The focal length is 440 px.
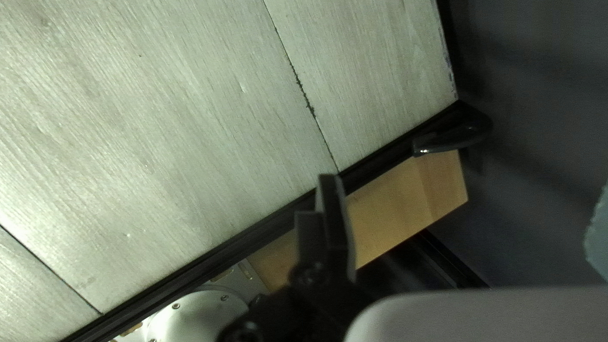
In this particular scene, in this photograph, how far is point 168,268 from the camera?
48.5cm

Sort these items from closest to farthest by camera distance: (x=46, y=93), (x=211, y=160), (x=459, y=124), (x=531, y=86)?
1. (x=46, y=93)
2. (x=211, y=160)
3. (x=531, y=86)
4. (x=459, y=124)

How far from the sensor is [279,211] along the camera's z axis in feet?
1.650

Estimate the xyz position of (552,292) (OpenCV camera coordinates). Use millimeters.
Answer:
(46, 23, 84)

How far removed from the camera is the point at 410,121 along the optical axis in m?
0.518

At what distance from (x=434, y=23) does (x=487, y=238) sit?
1.252 ft

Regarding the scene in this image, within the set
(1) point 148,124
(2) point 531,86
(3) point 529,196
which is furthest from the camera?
(3) point 529,196

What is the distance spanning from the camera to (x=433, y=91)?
20.20 inches

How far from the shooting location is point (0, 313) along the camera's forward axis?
1.425ft

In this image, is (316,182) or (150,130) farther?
(316,182)

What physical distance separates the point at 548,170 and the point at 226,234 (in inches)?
14.67

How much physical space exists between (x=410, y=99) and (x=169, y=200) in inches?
11.13

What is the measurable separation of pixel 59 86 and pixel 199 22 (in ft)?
0.420

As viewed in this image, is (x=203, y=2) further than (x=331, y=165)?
No

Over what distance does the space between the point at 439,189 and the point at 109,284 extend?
1.358 ft

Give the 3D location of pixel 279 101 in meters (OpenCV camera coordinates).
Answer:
(-0.025, -0.069, 0.446)

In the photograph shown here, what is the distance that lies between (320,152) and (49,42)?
0.891 feet

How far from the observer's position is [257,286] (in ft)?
1.789

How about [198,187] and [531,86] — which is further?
[531,86]

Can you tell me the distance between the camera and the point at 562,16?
0.419 metres

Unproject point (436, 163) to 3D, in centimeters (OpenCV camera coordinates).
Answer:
(16.5, -0.9, 56.6)

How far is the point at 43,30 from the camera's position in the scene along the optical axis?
0.344m

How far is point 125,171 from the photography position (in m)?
0.418
